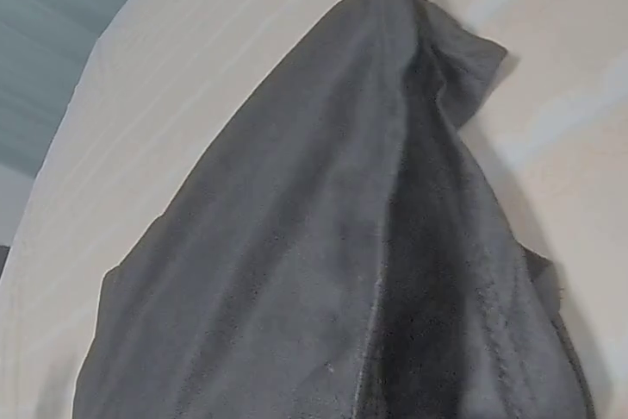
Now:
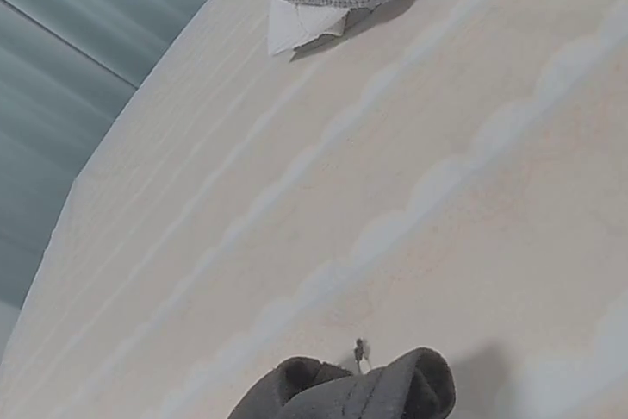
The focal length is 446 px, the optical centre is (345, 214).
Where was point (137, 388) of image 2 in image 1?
[205, 113]
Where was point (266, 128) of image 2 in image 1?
out of view
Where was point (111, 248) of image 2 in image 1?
[163, 57]
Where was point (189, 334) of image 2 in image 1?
[257, 61]
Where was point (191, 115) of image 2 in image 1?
out of view
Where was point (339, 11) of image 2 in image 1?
out of view
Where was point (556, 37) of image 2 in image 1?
out of view
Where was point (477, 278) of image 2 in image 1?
out of view
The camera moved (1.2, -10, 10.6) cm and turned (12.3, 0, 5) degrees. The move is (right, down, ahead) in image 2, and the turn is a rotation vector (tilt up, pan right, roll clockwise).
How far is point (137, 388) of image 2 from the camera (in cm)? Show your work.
Same point in image 1: (205, 113)
Lens distortion: too large to triangulate
Depth ≈ 24.6 cm
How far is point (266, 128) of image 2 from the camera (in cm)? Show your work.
Same point in image 1: out of view, so can't triangulate
Depth ≈ 28.3 cm
